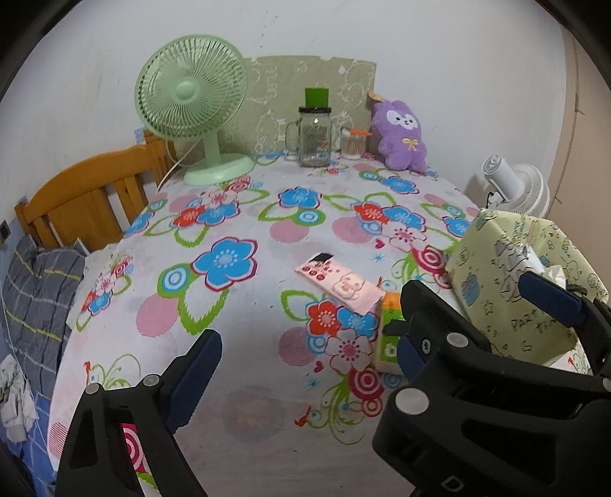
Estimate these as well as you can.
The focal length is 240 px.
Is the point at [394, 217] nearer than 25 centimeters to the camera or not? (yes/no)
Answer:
No
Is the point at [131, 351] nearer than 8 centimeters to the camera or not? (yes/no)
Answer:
No
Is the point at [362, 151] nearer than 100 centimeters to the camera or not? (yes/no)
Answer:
Yes
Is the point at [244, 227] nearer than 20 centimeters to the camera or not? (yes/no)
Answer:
No
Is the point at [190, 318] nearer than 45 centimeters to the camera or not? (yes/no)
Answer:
Yes
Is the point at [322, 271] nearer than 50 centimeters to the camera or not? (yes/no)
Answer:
Yes
